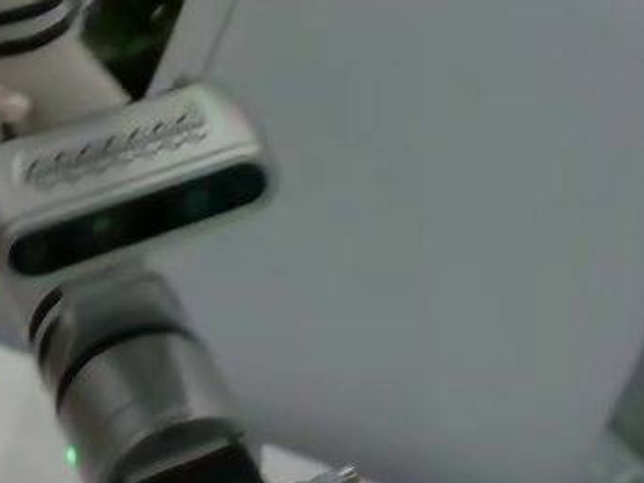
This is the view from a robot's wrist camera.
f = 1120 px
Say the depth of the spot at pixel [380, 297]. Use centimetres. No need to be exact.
78 cm

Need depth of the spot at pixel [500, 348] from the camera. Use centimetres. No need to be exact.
80 cm

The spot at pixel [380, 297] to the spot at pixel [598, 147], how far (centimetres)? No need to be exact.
18 cm

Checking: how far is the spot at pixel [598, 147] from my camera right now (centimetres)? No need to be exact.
78 cm

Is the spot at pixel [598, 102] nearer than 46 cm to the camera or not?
no

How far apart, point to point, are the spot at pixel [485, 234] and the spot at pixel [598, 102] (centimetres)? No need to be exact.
12 cm

